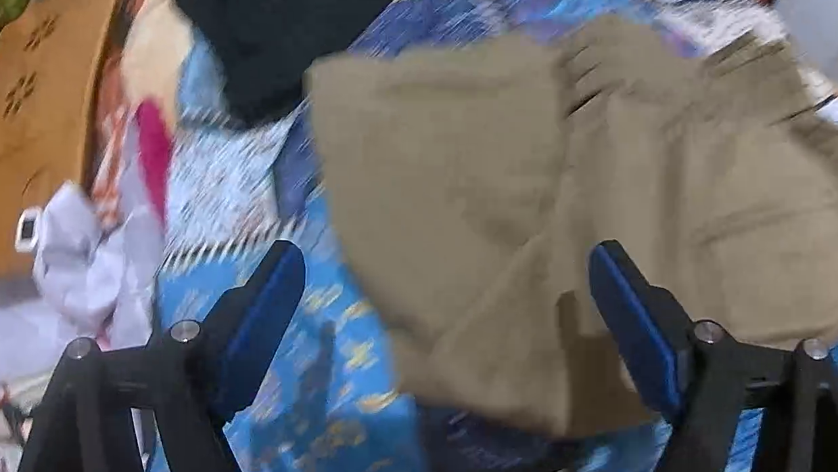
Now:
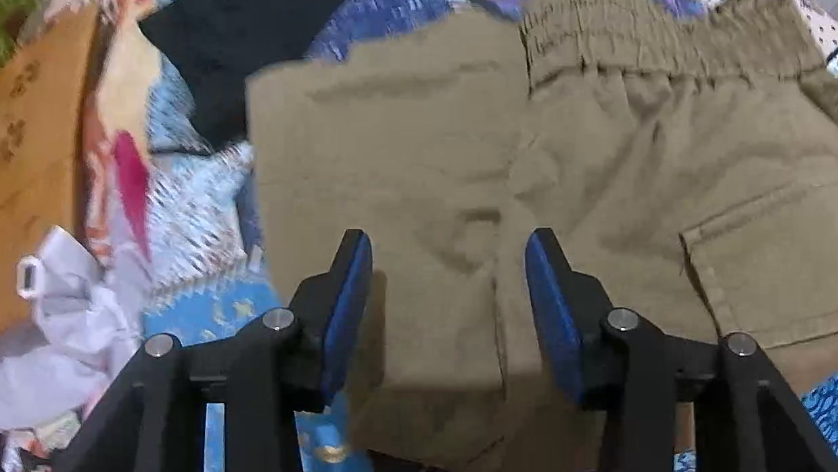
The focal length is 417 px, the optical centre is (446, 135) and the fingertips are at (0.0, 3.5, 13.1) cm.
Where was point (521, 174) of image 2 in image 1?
[562, 177]
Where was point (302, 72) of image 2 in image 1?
[360, 66]
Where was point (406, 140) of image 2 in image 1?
[457, 136]
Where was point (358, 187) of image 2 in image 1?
[413, 172]
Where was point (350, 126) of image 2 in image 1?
[406, 118]
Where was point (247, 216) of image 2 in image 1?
[284, 191]
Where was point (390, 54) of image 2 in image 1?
[443, 62]
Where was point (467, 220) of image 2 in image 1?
[508, 210]
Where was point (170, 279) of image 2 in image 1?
[189, 245]
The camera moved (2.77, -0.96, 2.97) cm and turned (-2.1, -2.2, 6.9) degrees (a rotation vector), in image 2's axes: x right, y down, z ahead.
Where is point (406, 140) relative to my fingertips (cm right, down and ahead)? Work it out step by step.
Match in image 1: (457, 136)
Lens distortion: small
Without the rotation = (457, 136) rotated by (2.1, 2.2, -6.9) degrees = (472, 118)
Shift in x = 472 - 406 = 66 px
Pixels from centre = 472 - 446 = 26 px
Depth = (focal length * move right - pixels from centre * move ahead) / shift = (417 * 2.77 - 26 * 2.97) / 66 = (1155.09 - 77.22) / 66 = 1077.87 / 66 = 16.3 cm
Right of the camera = (x - centre x) * depth / focal length = (406 - 446) * 16.3 / 417 = -1.6 cm
Down from the camera = (y - centre y) * depth / focal length = (140 - 135) * 16.3 / 417 = 0.2 cm
From the fingertips = (right, down, depth) - fingertips = (-1.6, 0.2, 16.3) - (0.0, 3.5, 13.1) = (-1.6, -3.3, 3.2) cm
If I closed now, would that point be between the fingertips? no
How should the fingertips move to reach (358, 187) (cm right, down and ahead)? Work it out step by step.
Match in image 1: (413, 172)
Lens distortion: small
Without the rotation = (413, 172) rotated by (2.1, 2.2, -6.9) degrees = (433, 159)
Shift in x = 433 - 358 = 75 px
Pixels from centre = 433 - 446 = -13 px
Depth = (focal length * move right - pixels from centre * move ahead) / shift = (417 * 2.77 - (-13) * 2.97) / 75 = (1155.09 - (-38.61)) / 75 = 1193.7 / 75 = 15.9 cm
Right of the camera = (x - centre x) * depth / focal length = (358 - 446) * 15.9 / 417 = -3.4 cm
Down from the camera = (y - centre y) * depth / focal length = (187 - 135) * 15.9 / 417 = 2.0 cm
From the fingertips = (right, down, depth) - fingertips = (-3.4, 2.0, 15.9) - (0.0, 3.5, 13.1) = (-3.4, -1.5, 2.8) cm
If I closed now, would that point be between the fingertips? no
